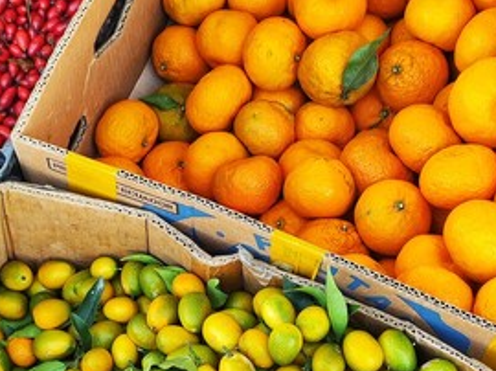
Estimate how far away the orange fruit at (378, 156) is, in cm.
198.0
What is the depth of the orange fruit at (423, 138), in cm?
193.0
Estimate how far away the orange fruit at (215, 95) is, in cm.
209.4
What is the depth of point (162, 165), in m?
2.125
